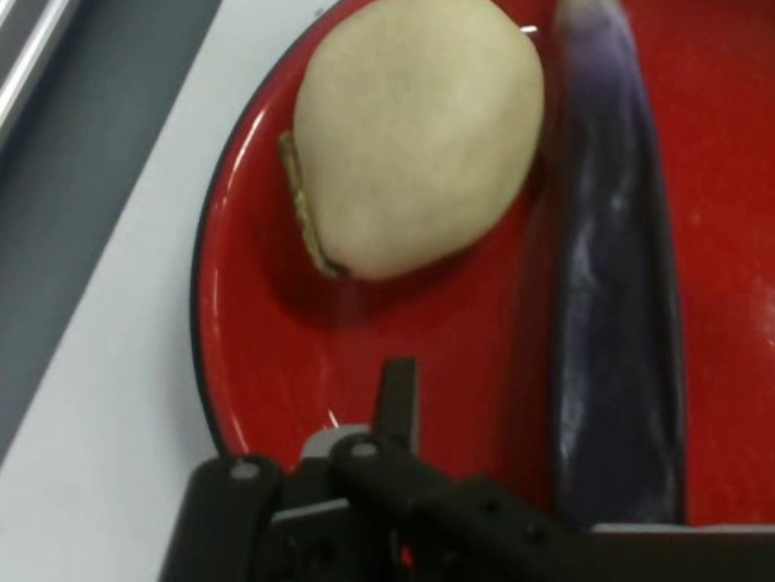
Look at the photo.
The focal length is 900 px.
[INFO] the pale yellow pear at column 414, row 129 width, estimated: 82mm
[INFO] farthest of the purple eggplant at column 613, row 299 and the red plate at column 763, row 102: the red plate
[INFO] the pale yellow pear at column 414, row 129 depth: 249mm
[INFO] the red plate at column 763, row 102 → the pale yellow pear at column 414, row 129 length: 128mm
